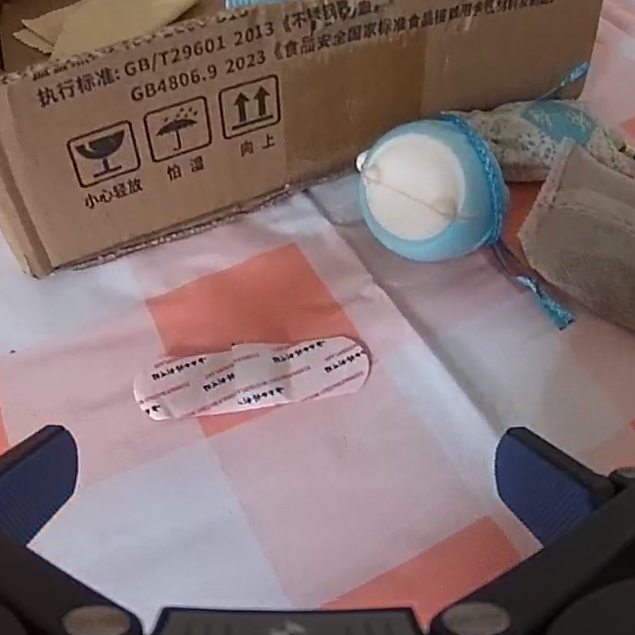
After rotating the frame by 180°, which direction from the grey pouch, left or right, would you look to find the flat plaster packet at (255, 379)?
right
Does the tan cloth at (108, 23) come after or before the image centre in a right-to-left scan?
after
Suppose the image is mirrored across its horizontal midline. Is the grey pouch then left or right of centre?
right
